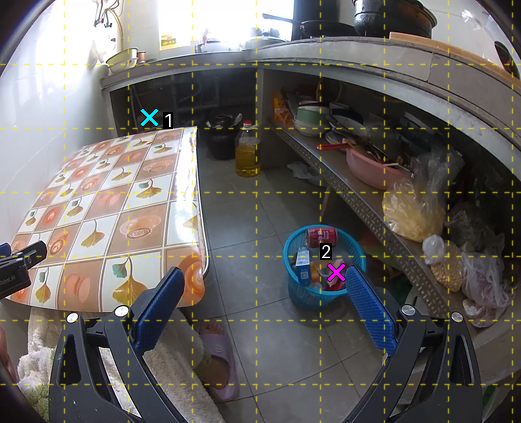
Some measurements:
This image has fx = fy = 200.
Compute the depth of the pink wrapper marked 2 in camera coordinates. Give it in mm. about 542 mm
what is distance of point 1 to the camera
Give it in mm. about 1303 mm
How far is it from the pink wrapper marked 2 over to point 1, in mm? about 1717 mm
